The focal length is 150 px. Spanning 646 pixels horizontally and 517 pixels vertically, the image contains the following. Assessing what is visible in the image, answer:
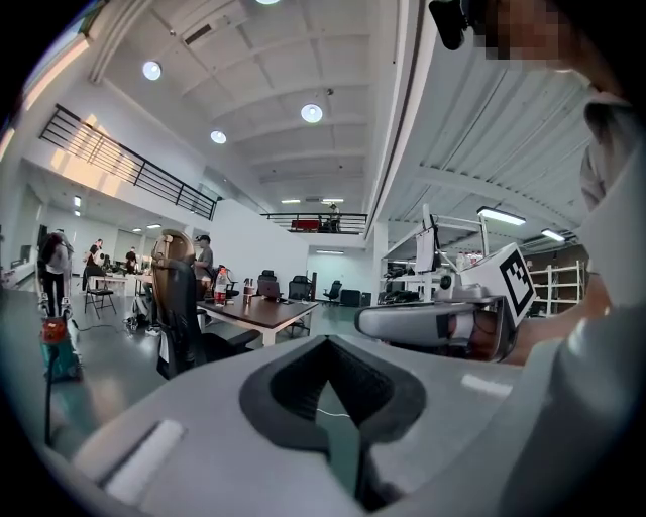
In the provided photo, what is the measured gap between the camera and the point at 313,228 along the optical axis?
240.77 inches

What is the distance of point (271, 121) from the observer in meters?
4.06

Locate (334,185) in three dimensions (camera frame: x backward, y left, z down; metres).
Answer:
(-7.429, -0.479, -3.861)

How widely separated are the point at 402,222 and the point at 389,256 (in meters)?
1.50

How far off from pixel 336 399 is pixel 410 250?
1970 mm

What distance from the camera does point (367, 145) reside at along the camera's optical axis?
487.9 centimetres

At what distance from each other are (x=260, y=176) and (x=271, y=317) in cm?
820.2

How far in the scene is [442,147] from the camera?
1.26 m

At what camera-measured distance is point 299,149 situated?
212.07 inches

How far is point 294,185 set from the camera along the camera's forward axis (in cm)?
765.7

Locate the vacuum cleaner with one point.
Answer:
[56,348]

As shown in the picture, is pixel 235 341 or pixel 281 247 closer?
pixel 235 341

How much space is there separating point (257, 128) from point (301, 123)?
1.65m

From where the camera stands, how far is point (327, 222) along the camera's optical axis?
6168mm

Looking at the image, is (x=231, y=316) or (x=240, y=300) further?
(x=240, y=300)

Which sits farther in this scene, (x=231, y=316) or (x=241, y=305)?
(x=241, y=305)

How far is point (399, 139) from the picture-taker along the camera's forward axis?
131.2 centimetres

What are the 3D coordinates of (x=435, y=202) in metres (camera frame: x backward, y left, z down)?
(-2.339, -2.013, -1.049)
